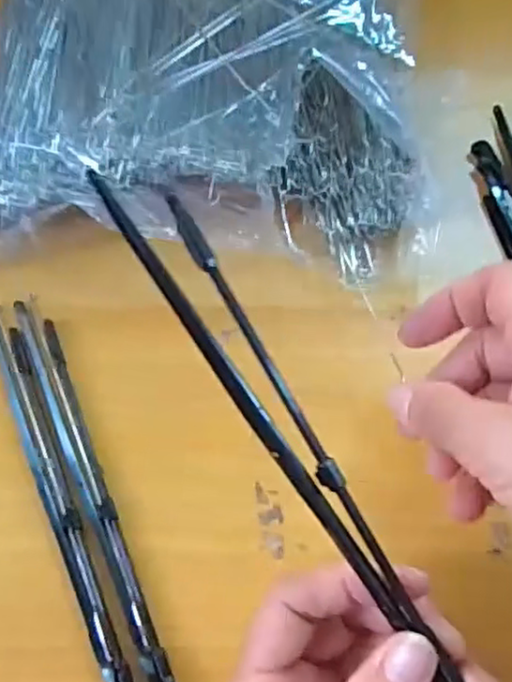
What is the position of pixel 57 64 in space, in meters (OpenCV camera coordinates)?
(-0.092, -0.127, 0.325)

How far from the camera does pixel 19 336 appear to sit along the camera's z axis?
11.69 inches

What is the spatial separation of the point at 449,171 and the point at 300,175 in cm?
8.2

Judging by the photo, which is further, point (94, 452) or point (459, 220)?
point (459, 220)

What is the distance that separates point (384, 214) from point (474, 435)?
135 mm

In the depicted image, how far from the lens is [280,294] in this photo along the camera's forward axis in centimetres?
29.3

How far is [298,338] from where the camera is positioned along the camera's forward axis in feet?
0.953

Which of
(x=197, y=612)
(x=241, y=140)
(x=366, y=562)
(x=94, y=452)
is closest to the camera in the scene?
(x=366, y=562)

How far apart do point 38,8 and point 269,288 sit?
0.179 meters

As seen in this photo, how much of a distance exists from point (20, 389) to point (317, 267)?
138 millimetres

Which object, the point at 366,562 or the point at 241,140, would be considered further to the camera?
the point at 241,140

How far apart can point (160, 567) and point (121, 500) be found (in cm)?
3.1

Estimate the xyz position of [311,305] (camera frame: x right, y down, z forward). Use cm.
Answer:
(2.4, -1.5, 29.5)

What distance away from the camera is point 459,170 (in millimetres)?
338

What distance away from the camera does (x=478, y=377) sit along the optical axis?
0.246 m

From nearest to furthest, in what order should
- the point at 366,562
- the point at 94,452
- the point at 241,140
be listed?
the point at 366,562
the point at 94,452
the point at 241,140

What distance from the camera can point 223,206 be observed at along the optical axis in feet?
0.958

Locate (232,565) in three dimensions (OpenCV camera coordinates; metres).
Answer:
(-0.009, 0.088, 0.253)

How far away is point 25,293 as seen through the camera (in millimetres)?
305

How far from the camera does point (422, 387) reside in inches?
9.37

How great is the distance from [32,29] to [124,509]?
230 mm

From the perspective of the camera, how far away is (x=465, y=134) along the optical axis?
0.343 meters

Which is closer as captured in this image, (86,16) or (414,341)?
(414,341)
